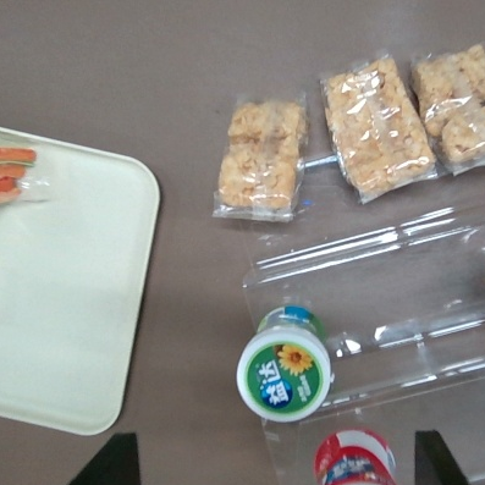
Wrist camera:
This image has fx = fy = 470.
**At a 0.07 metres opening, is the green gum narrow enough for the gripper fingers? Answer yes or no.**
Yes

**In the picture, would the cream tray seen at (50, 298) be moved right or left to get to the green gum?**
right

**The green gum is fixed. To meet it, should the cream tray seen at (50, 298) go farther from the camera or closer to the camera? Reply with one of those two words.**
closer

